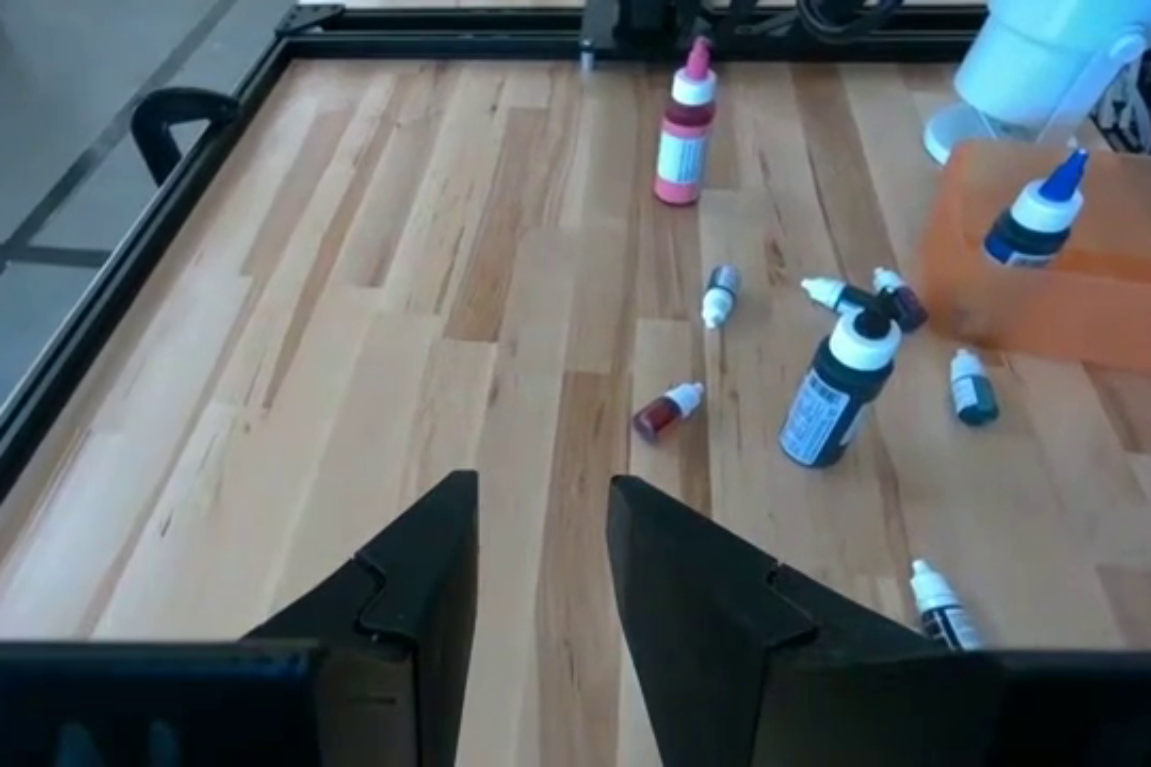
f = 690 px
Operator: To move the view from the blue-capped bottle located at (1030, 233) over to the pink bottle located at (689, 116), should the camera pan right or left?
Robot: left
Operator: Put a dot at the midpoint of the blue-capped bottle located at (1030, 233) and the pink bottle located at (689, 116): is the pink bottle located at (689, 116) to the dot's left or right?
Robot: left
